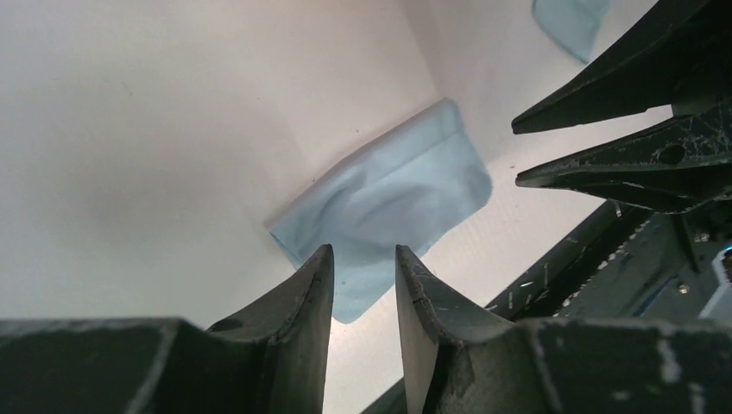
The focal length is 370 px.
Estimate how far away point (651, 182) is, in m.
0.169
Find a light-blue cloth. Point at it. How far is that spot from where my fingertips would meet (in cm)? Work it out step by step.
Where the fingertips would meet: at (363, 253), depth: about 14.9 cm
Light-blue cloth: at (407, 187), depth: about 21.6 cm
Ahead = object depth - fingertip depth = 21.6 - 14.9 = 6.7 cm
Right of the fingertips: about 2.5 cm
Down from the fingertips: about -3.0 cm
Distance = sqrt(ahead^2 + right^2 + down^2) = sqrt(6.7^2 + 2.5^2 + (-3.0)^2) = 7.8 cm
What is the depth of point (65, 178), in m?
0.144
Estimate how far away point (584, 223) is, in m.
0.298
